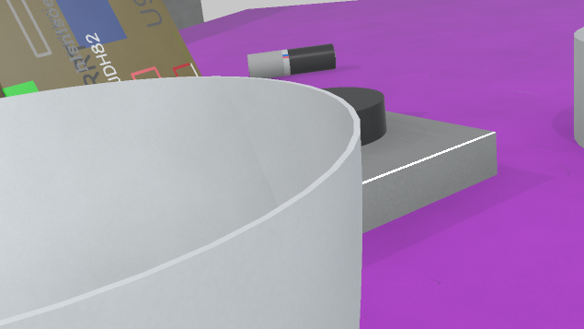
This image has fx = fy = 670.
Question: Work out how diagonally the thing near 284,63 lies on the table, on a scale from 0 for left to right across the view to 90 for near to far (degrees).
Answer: 6

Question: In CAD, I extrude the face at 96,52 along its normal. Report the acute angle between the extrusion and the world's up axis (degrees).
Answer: 64

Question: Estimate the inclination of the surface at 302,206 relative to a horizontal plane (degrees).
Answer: 87

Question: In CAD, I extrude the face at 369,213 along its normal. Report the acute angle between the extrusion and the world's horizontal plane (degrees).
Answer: 0

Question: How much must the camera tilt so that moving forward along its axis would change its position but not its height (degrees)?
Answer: 18

